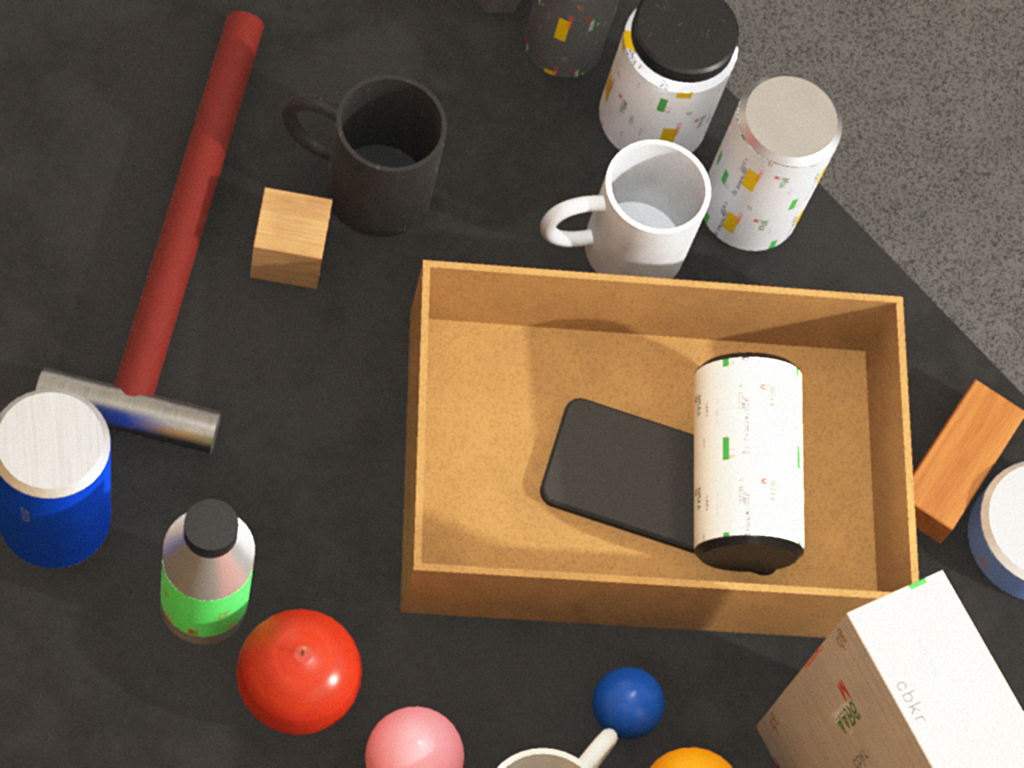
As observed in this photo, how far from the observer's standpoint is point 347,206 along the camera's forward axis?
159.9 centimetres

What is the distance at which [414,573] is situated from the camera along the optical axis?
145.7cm

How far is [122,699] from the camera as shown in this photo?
1.47m

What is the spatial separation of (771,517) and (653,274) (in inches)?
7.82

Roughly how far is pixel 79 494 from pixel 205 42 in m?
0.39

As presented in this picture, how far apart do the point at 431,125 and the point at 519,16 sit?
0.15m

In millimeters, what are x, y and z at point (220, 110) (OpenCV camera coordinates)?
(-186, -175, 1613)

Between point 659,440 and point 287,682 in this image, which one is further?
point 659,440

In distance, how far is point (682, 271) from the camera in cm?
164.2

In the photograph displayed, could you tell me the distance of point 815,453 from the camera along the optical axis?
1.60m

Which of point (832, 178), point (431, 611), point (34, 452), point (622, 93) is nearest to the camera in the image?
point (34, 452)

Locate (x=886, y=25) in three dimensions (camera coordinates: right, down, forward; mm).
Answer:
(380, -364, 2564)

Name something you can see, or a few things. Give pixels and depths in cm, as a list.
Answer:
- hammer [175, 265]: 156.4 cm
- cube [290, 238]: 156.3 cm

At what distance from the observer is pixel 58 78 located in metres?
1.64

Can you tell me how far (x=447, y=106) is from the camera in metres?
1.67

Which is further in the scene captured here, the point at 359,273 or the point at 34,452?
the point at 359,273

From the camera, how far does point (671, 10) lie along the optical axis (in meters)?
1.58

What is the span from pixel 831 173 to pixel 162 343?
3.580 feet
